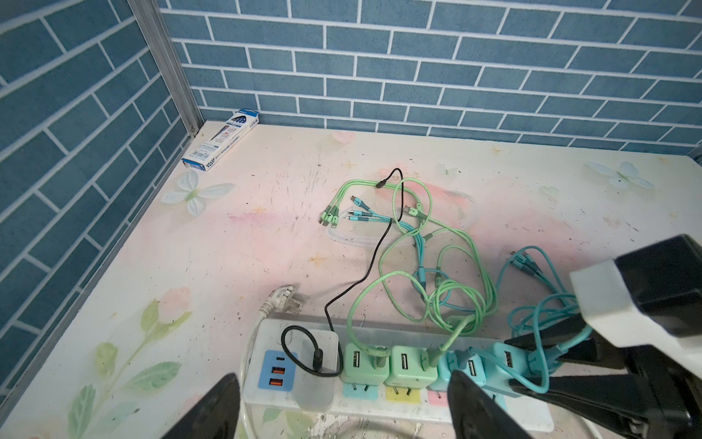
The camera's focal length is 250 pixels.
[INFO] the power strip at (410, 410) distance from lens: 21.7 cm
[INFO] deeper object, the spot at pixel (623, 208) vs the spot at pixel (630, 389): The spot at pixel (623, 208)
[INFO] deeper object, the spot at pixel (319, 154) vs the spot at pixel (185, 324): The spot at pixel (319, 154)
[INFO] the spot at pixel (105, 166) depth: 39.4 cm
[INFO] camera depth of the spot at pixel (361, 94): 53.5 cm
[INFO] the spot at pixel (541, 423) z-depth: 21.4 cm
